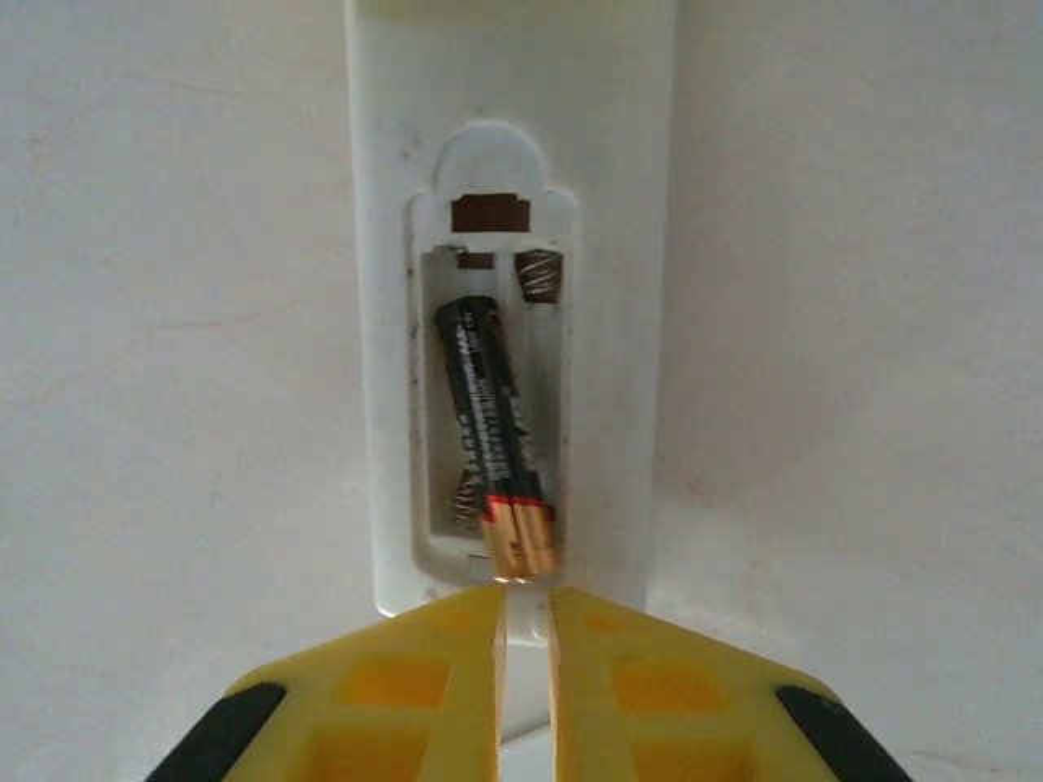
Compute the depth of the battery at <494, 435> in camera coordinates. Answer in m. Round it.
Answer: 0.10 m
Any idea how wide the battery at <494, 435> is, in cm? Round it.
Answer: 1 cm
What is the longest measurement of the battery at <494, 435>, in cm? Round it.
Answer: 4 cm
